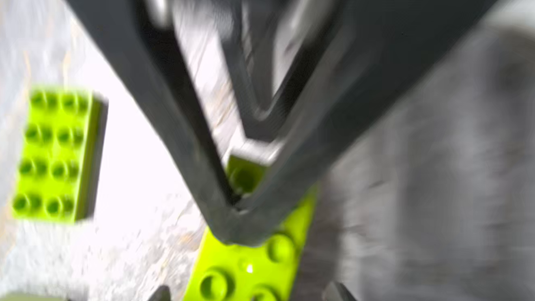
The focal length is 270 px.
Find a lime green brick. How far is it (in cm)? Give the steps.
Location: (237, 295)
Endpoints: (196, 260), (291, 290)
Span in pixels = sqrt((291 - 196)^2 + (290 - 260)^2) = 100 px
Real span ≈ 3.3 cm
Depth = focal length * real span / span in pixels = 270 * 3.3 / 100 = 8.9 cm
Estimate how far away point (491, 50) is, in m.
0.160
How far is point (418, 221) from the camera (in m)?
0.151
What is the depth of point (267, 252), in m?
0.092
